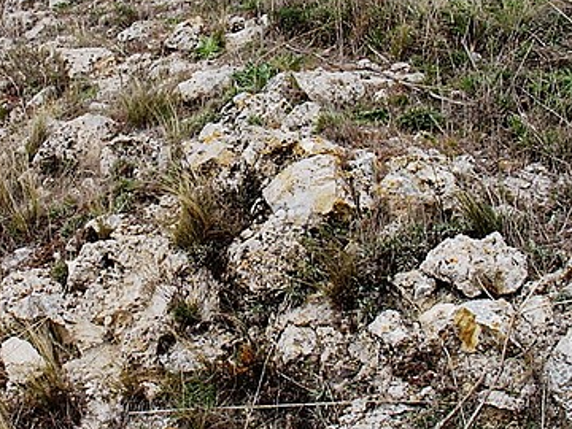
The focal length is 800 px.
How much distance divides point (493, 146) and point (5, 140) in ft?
8.78

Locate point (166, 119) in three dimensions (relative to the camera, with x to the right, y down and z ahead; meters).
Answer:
(-0.66, -0.52, 4.29)

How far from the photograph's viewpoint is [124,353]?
132 inches

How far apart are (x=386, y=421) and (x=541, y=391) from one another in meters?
0.53

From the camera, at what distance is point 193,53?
4925 millimetres

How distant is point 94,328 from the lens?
11.3ft

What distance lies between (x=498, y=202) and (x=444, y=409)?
3.09ft

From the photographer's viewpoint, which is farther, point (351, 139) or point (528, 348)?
point (351, 139)

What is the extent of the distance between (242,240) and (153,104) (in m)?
1.23

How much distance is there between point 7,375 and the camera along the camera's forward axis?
3.30 metres

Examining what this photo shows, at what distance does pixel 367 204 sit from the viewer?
3516mm

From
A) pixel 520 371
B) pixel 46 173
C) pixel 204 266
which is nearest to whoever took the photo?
pixel 520 371

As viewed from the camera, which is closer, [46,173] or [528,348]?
[528,348]

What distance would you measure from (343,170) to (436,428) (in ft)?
3.92

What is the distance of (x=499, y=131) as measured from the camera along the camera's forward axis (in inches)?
152

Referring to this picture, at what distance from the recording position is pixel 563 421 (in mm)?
2866

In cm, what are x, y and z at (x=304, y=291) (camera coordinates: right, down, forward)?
(7, 31, 336)

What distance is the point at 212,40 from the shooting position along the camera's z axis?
4.90 m

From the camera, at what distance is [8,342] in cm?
337

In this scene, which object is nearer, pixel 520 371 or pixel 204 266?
pixel 520 371

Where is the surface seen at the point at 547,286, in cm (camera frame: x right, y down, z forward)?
(95, 25, 317)

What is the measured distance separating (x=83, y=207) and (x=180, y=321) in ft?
2.98

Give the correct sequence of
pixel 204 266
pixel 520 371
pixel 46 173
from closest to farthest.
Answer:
pixel 520 371
pixel 204 266
pixel 46 173
